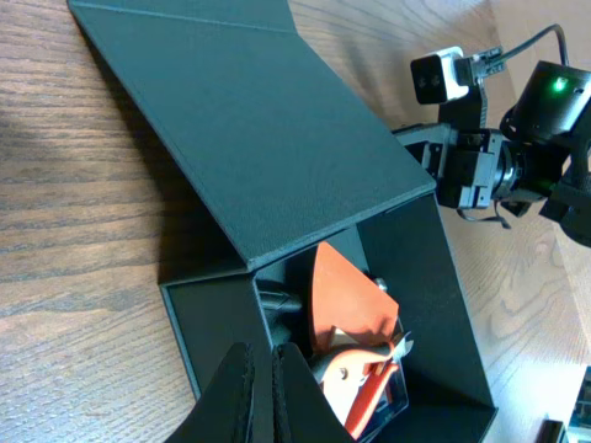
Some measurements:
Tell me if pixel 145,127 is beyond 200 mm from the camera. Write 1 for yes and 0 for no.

1

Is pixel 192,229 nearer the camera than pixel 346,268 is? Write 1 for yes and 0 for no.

1

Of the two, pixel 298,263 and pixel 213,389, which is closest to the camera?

pixel 213,389

